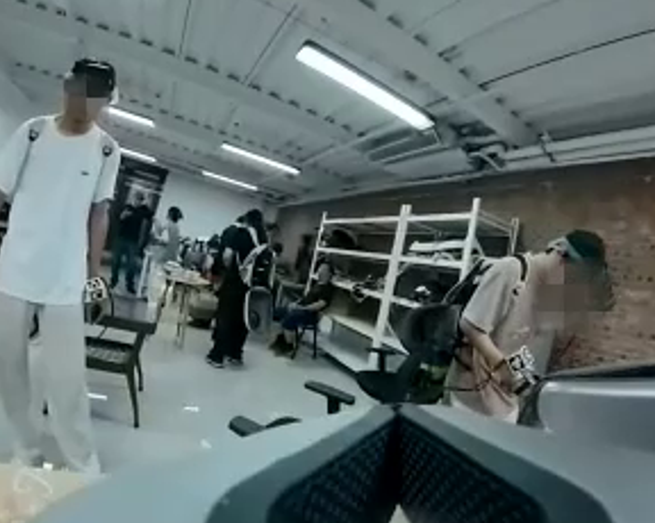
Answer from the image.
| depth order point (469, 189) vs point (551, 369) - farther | point (469, 189) |
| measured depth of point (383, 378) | 247 centimetres |
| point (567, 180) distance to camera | 255 centimetres |
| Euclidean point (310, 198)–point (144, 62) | 288 centimetres |
